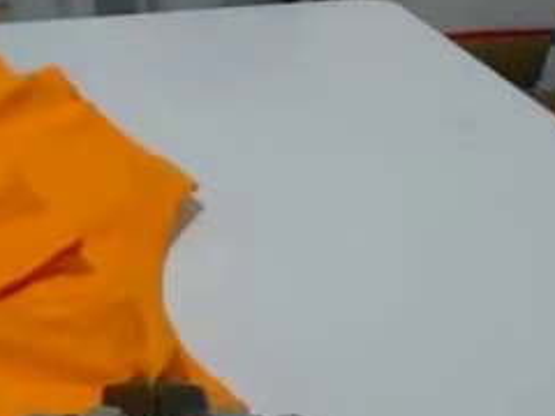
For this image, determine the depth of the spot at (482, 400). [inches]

10.3 inches

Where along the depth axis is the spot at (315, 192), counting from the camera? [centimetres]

37.8 centimetres

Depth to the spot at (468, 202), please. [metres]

0.376 metres

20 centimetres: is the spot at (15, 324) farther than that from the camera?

Yes

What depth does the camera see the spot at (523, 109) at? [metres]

0.469 metres

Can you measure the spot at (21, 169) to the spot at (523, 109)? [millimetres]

282 millimetres

